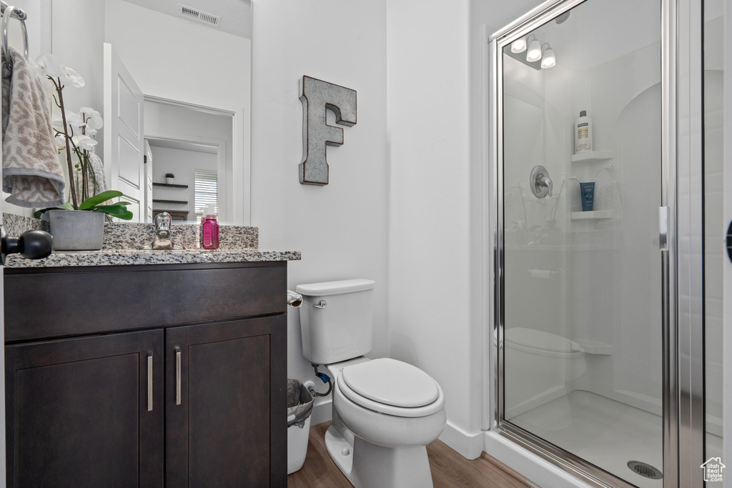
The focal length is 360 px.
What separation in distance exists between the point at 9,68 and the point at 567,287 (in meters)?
1.96

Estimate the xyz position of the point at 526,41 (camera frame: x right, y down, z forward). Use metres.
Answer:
(0.71, -0.89, 1.57)

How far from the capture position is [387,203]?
2094 mm

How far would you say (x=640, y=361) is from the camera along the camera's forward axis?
4.23ft

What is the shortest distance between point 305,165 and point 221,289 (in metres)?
0.88

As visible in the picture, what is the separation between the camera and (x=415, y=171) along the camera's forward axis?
1883 mm

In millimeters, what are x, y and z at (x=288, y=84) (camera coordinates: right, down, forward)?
(-381, -783, 1753)

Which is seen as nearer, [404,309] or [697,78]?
[697,78]

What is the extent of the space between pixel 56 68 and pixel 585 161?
1.90m

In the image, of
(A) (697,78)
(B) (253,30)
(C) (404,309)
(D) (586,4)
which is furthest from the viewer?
(C) (404,309)

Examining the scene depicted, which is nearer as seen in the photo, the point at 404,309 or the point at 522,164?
the point at 522,164

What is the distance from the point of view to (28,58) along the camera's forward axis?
0.97 meters

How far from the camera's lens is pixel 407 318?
1.94m

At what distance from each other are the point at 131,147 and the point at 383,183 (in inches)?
48.3

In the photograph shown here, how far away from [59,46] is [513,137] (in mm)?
1789

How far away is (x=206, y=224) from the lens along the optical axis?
4.85ft

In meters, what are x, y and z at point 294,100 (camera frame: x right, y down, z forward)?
(-0.35, -0.71, 1.77)

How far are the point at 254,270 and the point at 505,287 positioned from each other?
3.64 feet

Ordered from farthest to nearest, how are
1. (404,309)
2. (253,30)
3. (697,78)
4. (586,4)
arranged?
(404,309) → (253,30) → (586,4) → (697,78)

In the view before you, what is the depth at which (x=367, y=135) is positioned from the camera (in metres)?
2.01

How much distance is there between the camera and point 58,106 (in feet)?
3.94

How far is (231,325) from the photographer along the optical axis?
106 centimetres

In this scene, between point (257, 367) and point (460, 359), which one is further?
point (460, 359)
